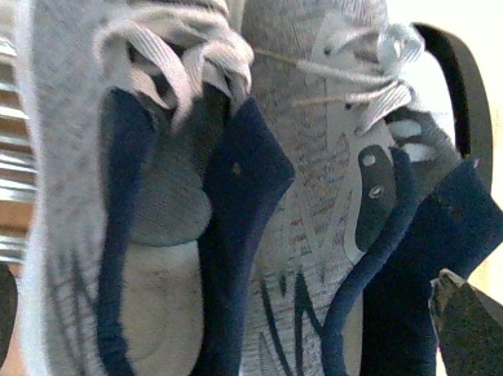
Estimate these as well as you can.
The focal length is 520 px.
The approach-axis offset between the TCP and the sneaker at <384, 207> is 66 mm.
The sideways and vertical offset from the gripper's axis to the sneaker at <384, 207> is 61 mm right and 26 mm down.
